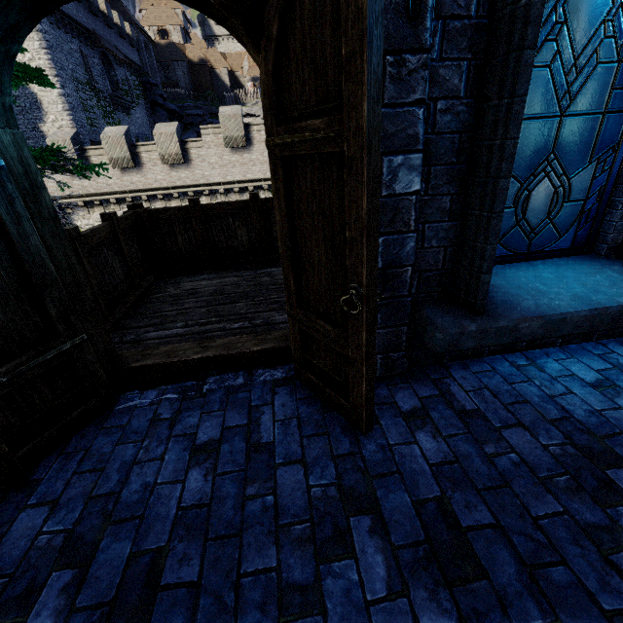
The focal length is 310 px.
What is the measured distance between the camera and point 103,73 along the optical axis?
94.2ft

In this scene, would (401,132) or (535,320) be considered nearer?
(401,132)

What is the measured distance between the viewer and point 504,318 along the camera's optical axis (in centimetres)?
220

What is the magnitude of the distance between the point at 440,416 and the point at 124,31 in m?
47.5

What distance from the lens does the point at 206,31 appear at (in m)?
63.3

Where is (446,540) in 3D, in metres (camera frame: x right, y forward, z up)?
(0.67, 1.54, -1.13)

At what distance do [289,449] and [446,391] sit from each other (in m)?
1.30

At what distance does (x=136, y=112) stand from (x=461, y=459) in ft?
151

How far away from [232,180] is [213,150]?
202 cm

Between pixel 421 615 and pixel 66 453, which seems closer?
pixel 421 615

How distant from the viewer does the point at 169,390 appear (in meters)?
2.71

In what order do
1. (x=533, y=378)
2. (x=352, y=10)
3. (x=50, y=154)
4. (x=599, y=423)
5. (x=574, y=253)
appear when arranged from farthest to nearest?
(x=50, y=154)
(x=574, y=253)
(x=533, y=378)
(x=599, y=423)
(x=352, y=10)

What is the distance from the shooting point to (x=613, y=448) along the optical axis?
6.29 ft

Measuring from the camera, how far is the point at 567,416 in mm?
2158

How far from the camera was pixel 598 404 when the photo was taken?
2.23m

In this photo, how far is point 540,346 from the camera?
2.83 meters

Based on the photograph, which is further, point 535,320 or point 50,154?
point 50,154

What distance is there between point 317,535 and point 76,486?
5.09 ft

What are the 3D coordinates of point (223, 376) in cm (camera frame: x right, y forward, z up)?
(-81, 288, -60)

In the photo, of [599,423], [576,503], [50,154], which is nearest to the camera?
[576,503]

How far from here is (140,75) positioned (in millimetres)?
38000

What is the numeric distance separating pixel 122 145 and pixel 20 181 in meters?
21.1

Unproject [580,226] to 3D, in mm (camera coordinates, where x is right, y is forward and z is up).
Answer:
(2413, 2793, 764)
